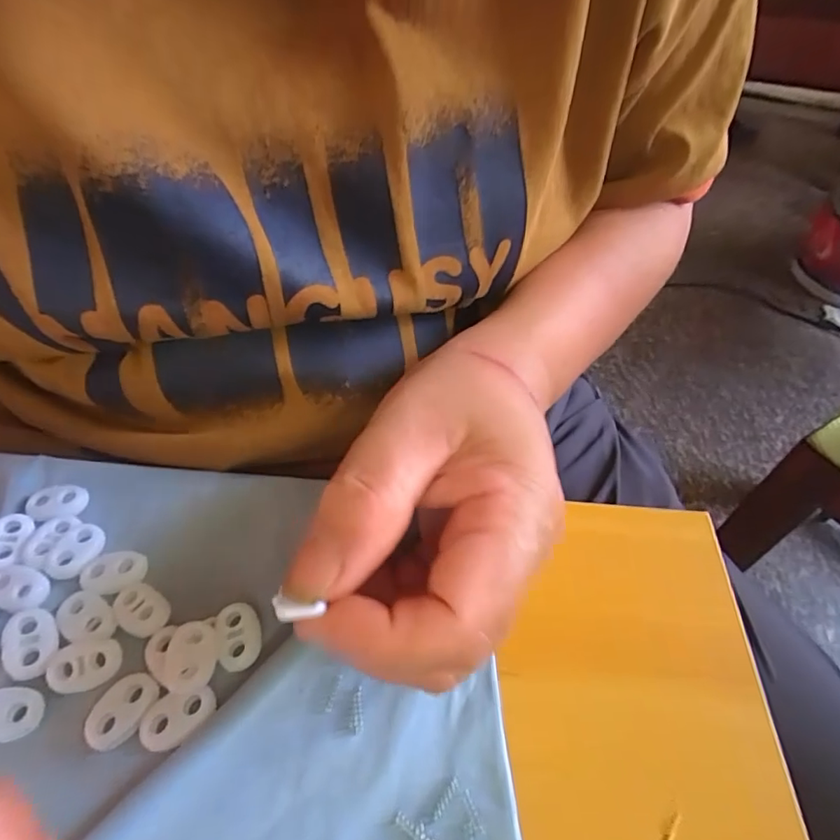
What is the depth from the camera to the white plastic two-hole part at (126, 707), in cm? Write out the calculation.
Edge pixels: (146, 673), (92, 749)
Physical size across the view ≈ 2.9 cm
Size in pixels = √((146 - 92)² + (749 - 673)²) = 93 px
Focal length ≈ 530 px
Depth = focal length × physical size / size in pixels = 530 × 2.9 / 93 = 16.5 cm
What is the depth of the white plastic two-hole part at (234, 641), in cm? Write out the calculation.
Edge pixels: (238, 602), (238, 672)
Physical size across the view ≈ 2.4 cm
Size in pixels = 672 - 602 = 70 px
Depth = focal length × physical size / size in pixels = 530 × 2.4 / 70 = 18.2 cm
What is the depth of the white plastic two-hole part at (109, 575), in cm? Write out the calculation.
Edge pixels: (80, 588), (146, 556)
Physical size across the view ≈ 2.6 cm
Size in pixels = √((146 - 80)² + (588 - 556)²) = 73 px
Depth = focal length × physical size / size in pixels = 530 × 2.6 / 73 = 18.9 cm
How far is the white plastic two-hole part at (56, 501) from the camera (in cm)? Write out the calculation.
Edge pixels: (24, 507), (89, 497)
Physical size across the view ≈ 2.6 cm
Size in pixels = √((89 - 24)² + (507 - 497)²) = 66 px
Depth = focal length × physical size / size in pixels = 530 × 2.6 / 66 = 20.9 cm
